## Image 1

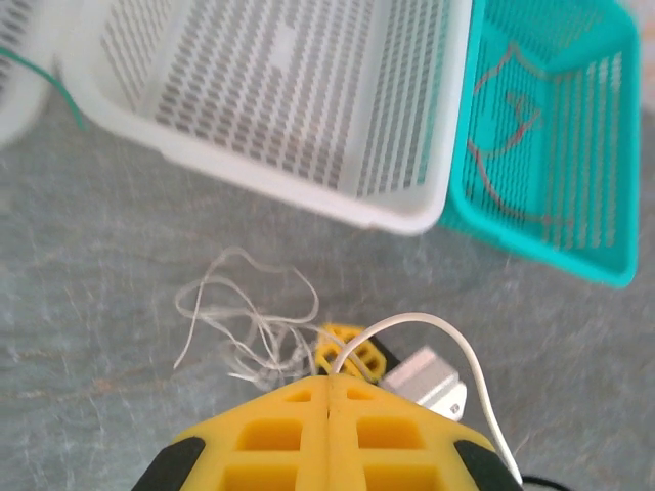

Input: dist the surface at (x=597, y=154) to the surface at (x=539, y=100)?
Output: 12.4 centimetres.
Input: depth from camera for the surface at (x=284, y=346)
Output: 35.0 centimetres.
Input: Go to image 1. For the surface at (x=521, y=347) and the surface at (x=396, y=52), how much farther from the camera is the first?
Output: 8.2 centimetres.
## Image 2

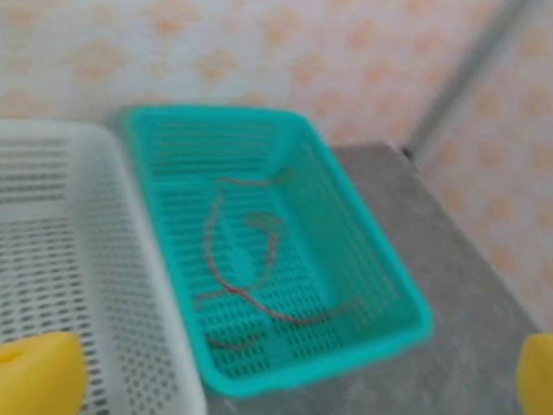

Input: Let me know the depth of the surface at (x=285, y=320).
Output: 58.0 centimetres.
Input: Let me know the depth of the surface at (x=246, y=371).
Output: 52.3 centimetres.
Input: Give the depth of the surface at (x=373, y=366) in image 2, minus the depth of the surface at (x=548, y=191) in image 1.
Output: 7.9 centimetres.
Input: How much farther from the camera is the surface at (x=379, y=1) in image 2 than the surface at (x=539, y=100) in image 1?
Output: 8.8 centimetres.
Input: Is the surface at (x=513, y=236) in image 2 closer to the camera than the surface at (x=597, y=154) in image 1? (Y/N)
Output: N.
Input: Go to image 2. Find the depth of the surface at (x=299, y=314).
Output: 59.4 centimetres.
